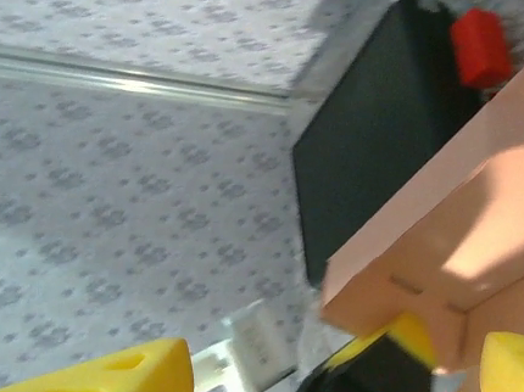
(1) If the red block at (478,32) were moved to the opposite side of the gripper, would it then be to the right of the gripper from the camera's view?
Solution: no
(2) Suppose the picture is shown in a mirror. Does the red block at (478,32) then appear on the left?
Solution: yes
